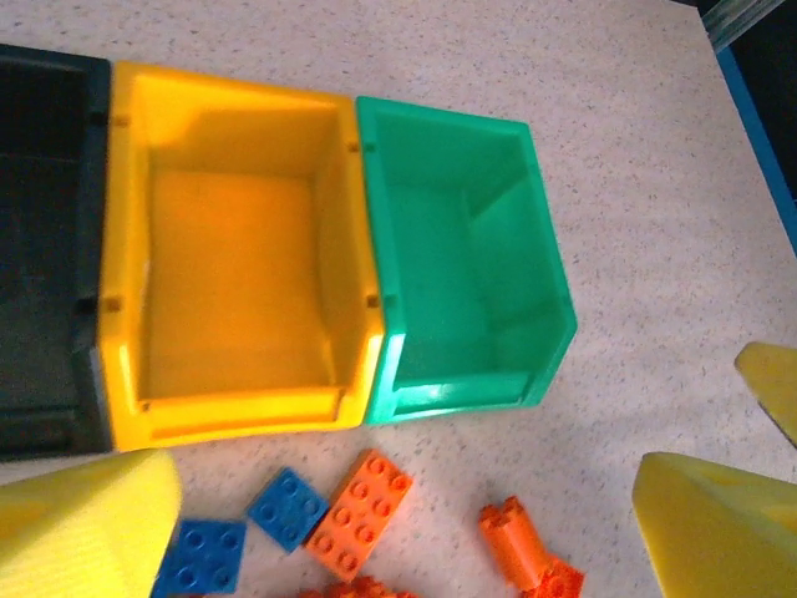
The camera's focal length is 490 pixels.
If the camera pans right, will the yellow bin @ 242,327 drift toward the middle of the frame?
no
Suppose the yellow bin @ 242,327 gets nudged to the left in the picture; would it end up more centred?
no
